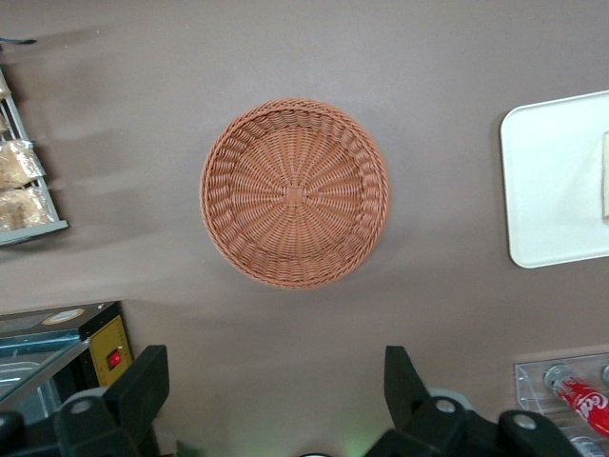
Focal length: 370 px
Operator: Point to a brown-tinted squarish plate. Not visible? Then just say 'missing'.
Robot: missing
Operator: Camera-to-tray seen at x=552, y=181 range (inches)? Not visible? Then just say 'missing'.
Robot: about 23.5 inches
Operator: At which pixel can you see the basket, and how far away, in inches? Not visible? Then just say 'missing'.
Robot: x=294, y=192, 24.0 inches
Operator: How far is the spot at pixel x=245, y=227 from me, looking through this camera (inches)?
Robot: about 24.7 inches
